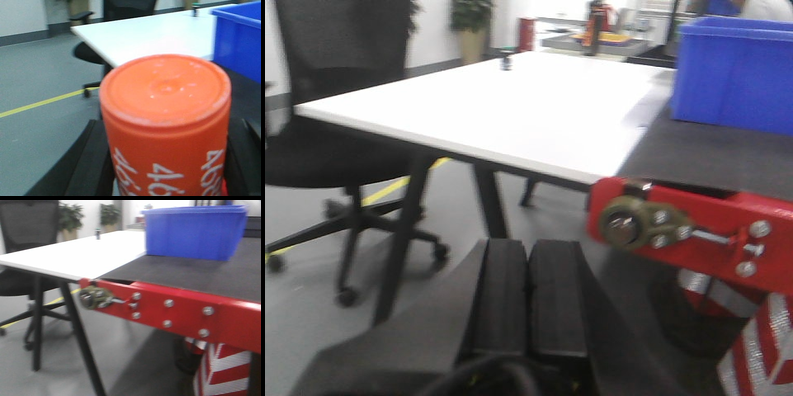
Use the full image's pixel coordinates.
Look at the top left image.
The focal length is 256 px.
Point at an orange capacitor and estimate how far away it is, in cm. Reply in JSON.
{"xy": [165, 126], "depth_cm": 7.1}
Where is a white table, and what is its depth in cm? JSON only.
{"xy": [151, 35], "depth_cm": 144.0}
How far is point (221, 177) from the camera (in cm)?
9.4
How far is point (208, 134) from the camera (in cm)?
7.6
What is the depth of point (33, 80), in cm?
255.7
